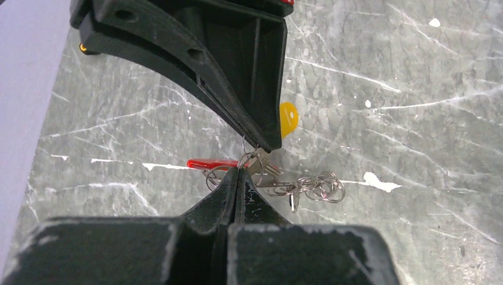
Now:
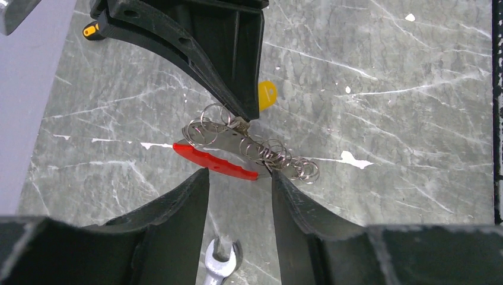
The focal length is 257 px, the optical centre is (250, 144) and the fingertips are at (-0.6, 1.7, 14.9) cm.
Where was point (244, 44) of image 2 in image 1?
[261, 58]
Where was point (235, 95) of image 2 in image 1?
[255, 120]
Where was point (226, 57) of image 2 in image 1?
[243, 74]
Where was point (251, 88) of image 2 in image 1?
[273, 111]
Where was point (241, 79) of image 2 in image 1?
[261, 100]
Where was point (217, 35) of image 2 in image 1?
[232, 48]
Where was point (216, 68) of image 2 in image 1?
[233, 88]
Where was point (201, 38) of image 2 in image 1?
[215, 50]
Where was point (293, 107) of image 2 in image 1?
[307, 124]
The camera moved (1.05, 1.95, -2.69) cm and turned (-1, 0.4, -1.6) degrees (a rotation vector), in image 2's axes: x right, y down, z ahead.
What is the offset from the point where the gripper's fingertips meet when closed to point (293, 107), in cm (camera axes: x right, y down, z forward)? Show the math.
Same point in image 1: (307, 124)
Lens distortion: small
Without the rotation = (307, 124) rotated by (1, -0.4, 1.6) degrees = (306, 121)
Shift in y = 121 - 107 = 14 px
Pixels from centre = 121 - 144 = -23 px
Depth = (focal length × move down - pixels from centre × move ahead) / shift = (257 × 1.95 - (-23) × (-2.69)) / 14 = (501.15 - 61.87) / 14 = 439.28 / 14 = 31.4 cm
Right of the camera = (x - centre x) × depth / focal length = (293 - 250) × 31.4 / 257 = 5.3 cm
Down from the camera = (y - centre y) × depth / focal length = (107 - 144) × 31.4 / 257 = -4.5 cm
From the fingertips = (right, down, depth) - fingertips = (5.3, -4.5, 31.4) - (-0.6, 1.7, 14.9) = (5.9, -6.2, 16.5) cm
Would the fingertips close on that exact spot? no
